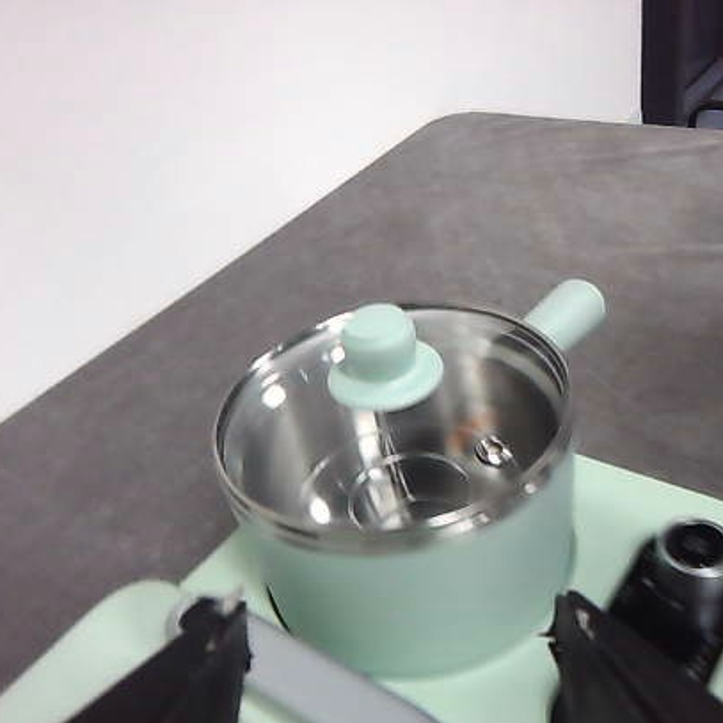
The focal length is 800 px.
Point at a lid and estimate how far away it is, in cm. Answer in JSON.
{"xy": [365, 457], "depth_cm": 39.4}
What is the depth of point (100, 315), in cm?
69.9
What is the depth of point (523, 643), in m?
0.348
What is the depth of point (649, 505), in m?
0.396
